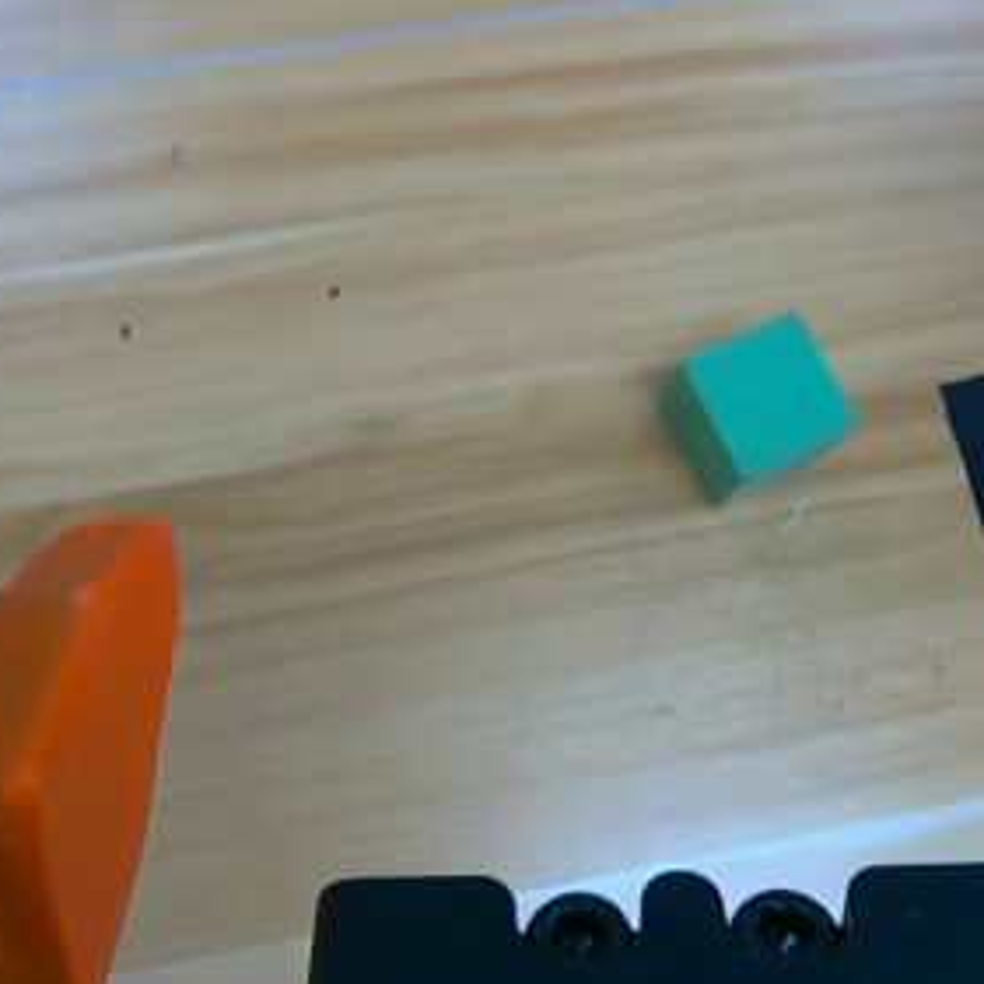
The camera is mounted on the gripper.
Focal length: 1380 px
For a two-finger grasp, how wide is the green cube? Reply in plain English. Something like 4.9cm.
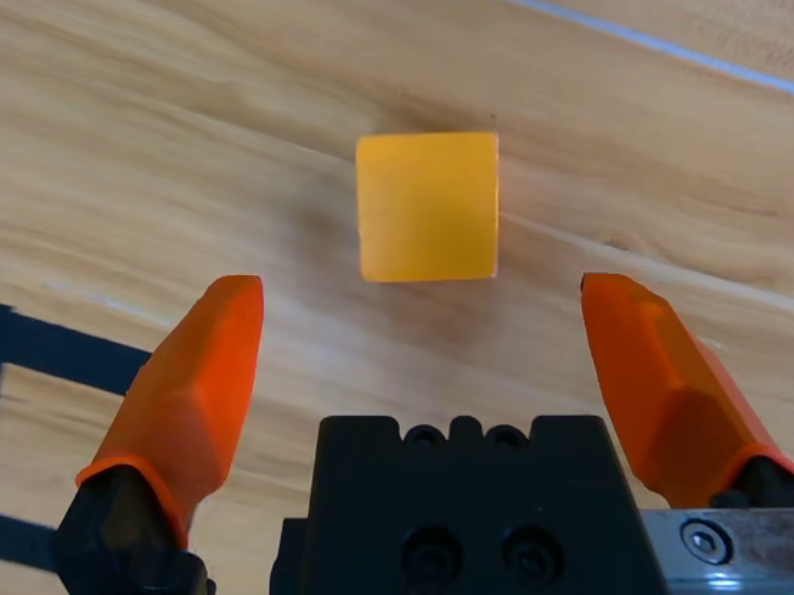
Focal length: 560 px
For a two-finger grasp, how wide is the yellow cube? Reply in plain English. Something like 3.8cm.
